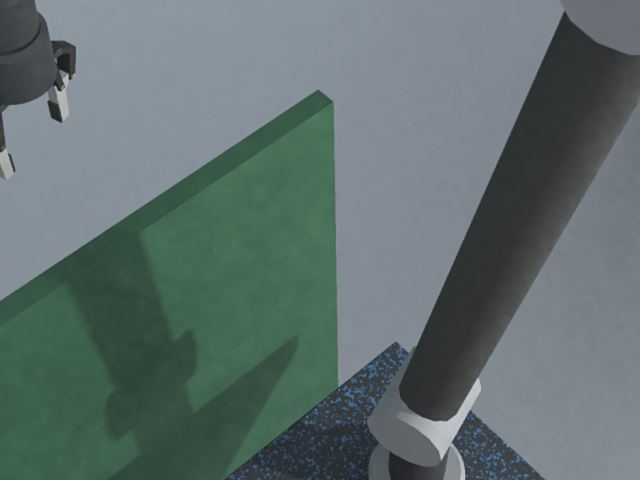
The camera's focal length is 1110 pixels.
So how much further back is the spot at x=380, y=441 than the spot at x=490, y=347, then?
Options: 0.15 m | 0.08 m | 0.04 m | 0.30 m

0.15 m

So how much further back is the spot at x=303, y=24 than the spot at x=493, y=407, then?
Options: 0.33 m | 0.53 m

0.53 m

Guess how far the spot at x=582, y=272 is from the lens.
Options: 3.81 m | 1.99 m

1.99 m

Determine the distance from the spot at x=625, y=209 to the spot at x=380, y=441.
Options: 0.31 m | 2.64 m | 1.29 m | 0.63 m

1.29 m

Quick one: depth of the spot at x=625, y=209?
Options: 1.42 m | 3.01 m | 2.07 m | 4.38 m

2.07 m

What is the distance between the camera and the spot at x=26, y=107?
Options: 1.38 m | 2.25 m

2.25 m

